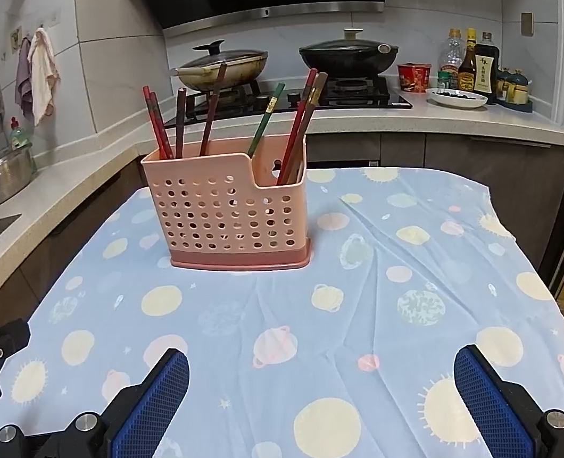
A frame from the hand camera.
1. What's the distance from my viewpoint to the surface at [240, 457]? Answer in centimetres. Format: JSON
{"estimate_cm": 20.2}
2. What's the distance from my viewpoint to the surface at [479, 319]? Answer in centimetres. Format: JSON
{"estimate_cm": 27.9}
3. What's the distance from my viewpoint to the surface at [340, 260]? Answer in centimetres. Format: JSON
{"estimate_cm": 39.0}
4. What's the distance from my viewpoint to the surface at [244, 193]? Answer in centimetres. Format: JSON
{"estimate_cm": 34.6}
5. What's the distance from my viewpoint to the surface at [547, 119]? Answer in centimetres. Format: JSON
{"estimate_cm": 77.4}
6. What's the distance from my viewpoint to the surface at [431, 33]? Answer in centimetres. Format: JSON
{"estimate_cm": 107.7}
